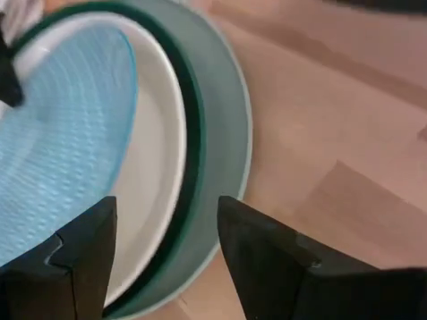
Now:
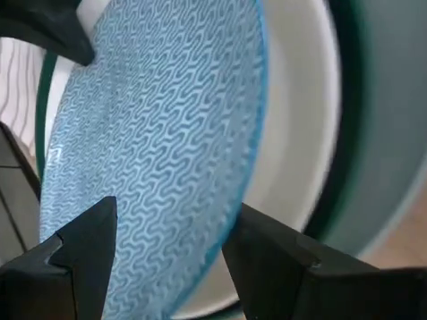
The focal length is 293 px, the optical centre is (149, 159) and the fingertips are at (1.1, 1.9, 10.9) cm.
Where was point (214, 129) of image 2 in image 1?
[111, 161]
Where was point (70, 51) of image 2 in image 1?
[1, 94]
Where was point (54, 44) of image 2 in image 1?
out of view
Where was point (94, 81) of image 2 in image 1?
[23, 122]
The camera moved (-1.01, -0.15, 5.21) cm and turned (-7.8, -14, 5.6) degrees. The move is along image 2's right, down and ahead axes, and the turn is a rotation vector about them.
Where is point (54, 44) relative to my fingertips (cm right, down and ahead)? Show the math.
In image 1: out of view, so can't triangulate
Depth ~ 21.9 cm
Right of the camera = (x - centre x) * depth / focal length = (54 - 149) * 21.9 / 293 = -7.1 cm
Down from the camera = (y - centre y) * depth / focal length = (44 - 159) * 21.9 / 293 = -8.6 cm
Offset = (right, down, depth) - fingertips = (-7.1, -8.6, 21.9) - (1.1, 1.9, 10.9) = (-8.2, -10.5, 11.0) cm
Is that point where the fingertips would close? no
